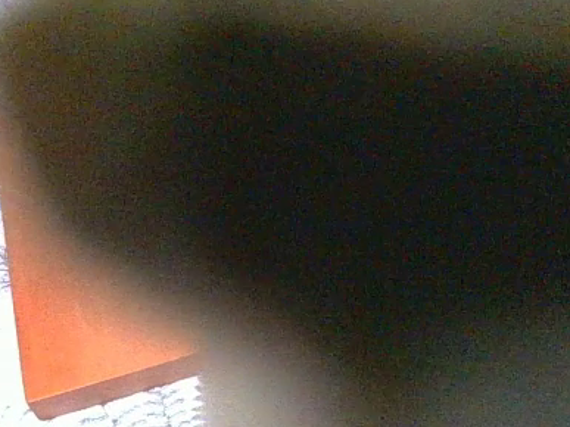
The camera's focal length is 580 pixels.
How much distance separates the camera from the spot at <171, 362>?

200 mm.

Give me the depth of the spot at <30, 175>.

251 mm.

Under 110 mm from the camera, the spot at <96, 271>?

No.

whats closer to the camera the spot at <3, 21> or the spot at <58, 377>

The spot at <58, 377>.

the depth at the spot at <75, 402>?

196 mm.

